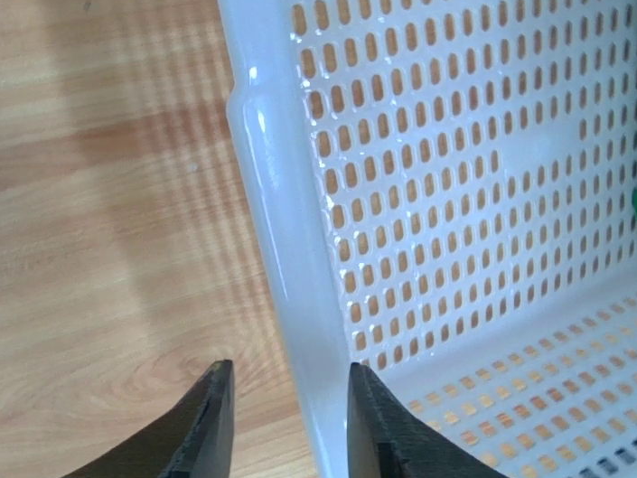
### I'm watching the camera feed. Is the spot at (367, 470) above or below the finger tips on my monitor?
Below

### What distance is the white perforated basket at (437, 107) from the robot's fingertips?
Around 157 millimeters

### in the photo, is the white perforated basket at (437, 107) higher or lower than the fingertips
Higher

